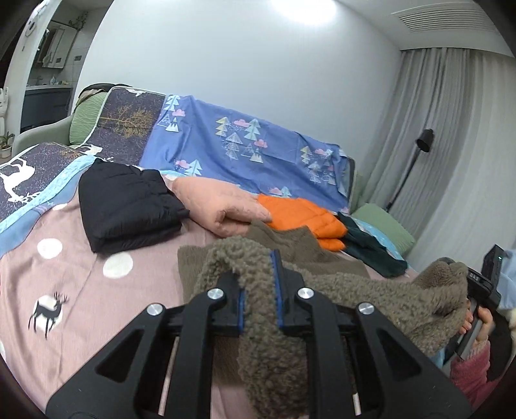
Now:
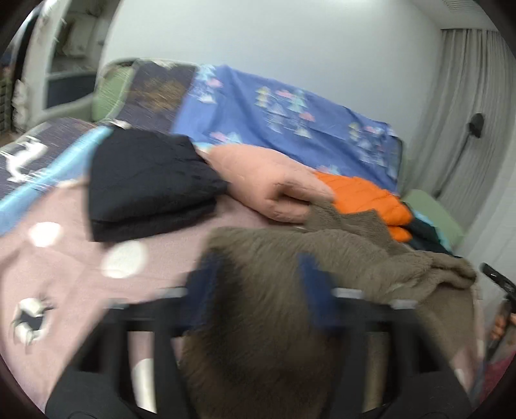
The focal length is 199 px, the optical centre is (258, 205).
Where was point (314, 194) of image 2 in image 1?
[253, 217]
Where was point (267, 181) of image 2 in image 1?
[215, 209]
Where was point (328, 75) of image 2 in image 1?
[283, 104]
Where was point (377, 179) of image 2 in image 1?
[327, 196]
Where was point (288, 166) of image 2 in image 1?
[233, 196]
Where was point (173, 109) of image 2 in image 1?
[142, 137]
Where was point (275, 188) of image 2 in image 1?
[221, 214]
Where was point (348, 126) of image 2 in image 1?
[300, 150]
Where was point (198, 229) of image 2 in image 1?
[169, 244]
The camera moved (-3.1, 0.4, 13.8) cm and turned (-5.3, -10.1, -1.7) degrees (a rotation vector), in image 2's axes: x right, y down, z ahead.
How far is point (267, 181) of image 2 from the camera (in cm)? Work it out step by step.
Same point in image 1: (215, 209)
Lens distortion: small
Corrected for the turn = (215, 209) rotated by (5.3, 10.1, 1.7) degrees = (251, 190)
Parallax in x = 251 - 267 = -16 px
Pixels from centre = 251 - 258 = -7 px
Depth = (focal length · move right - pixels from centre · move ahead) / parallax = (199 · (-3.1) - (-7) · 13.8) / (-16) = (-616.9 - (-96.6)) / (-16) = -520.3 / (-16) = 32.5 cm
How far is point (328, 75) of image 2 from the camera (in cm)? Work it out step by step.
Same point in image 1: (283, 104)
Lens distortion: too large to triangulate
Depth ≈ 103.5 cm
